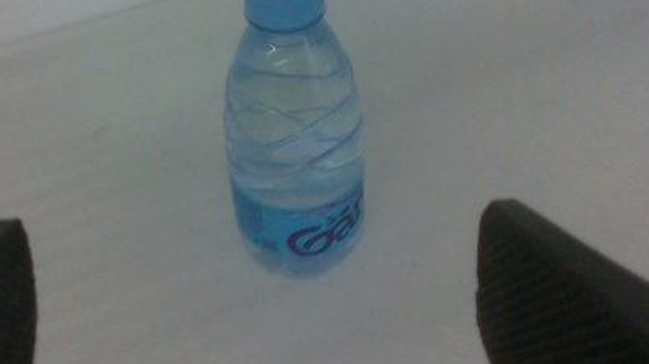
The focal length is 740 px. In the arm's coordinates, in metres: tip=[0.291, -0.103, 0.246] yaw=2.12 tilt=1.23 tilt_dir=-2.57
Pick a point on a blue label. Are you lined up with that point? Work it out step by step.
Blue label: at (290, 231)
Spot straight below the gripper: below the picture
Error right in the picture ≈ 0.008 m
Error up in the picture ≈ 0.145 m
Picture right, in the arm's axes = (cos(yaw), sin(yaw)) = (cos(2.12), sin(2.12)) = (-0.522, 0.853)
Picture up, in the arm's axes = (-sin(yaw), cos(yaw)) = (-0.853, -0.522)
Move = error right × picture right + error up × picture up = 0.008 × (-0.522, 0.853) + 0.145 × (-0.853, -0.522) = (-0.128, -0.069) m
Target = tip + move = (0.291, -0.103) + (-0.128, -0.069) = (0.163, -0.172) m
Distance to move = √((-0.128)² + (-0.069)²) = 0.145 m
Lined up (within 0.02 m)? 0.145 ≥ 0.02, so no
